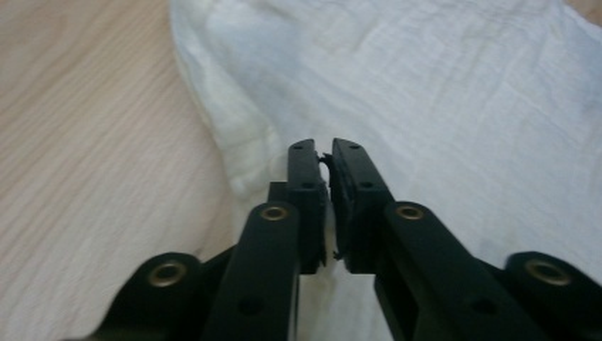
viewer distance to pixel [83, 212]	12.0 centimetres
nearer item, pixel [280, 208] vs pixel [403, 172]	Pixel [280, 208]
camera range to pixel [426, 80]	16.1 centimetres
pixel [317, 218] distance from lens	8.2 centimetres
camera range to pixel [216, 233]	12.4 centimetres
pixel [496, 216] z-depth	14.1 centimetres
